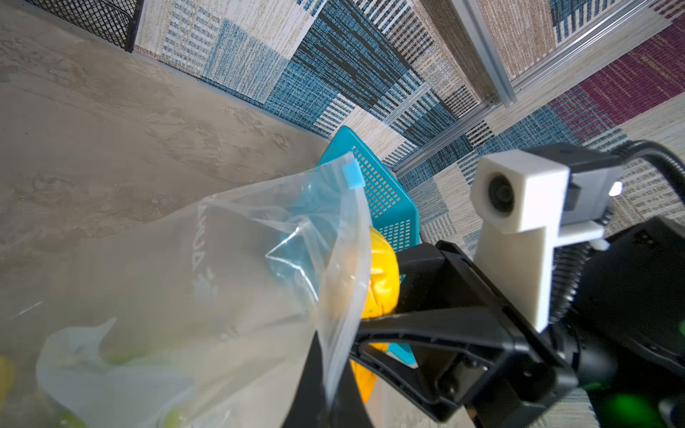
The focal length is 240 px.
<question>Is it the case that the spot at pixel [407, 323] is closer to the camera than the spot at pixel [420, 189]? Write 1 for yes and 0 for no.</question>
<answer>1</answer>
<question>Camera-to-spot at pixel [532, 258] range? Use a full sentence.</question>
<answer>The spot at pixel [532, 258] appears at a camera distance of 118 mm.</answer>
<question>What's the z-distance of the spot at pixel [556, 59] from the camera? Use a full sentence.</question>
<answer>The photo places the spot at pixel [556, 59] at a depth of 603 mm.</answer>
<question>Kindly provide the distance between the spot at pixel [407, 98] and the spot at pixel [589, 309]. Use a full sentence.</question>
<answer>Going straight from the spot at pixel [407, 98] to the spot at pixel [589, 309] covers 600 mm.</answer>
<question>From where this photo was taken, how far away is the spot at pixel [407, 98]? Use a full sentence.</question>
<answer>Looking through the camera, the spot at pixel [407, 98] is about 645 mm away.</answer>
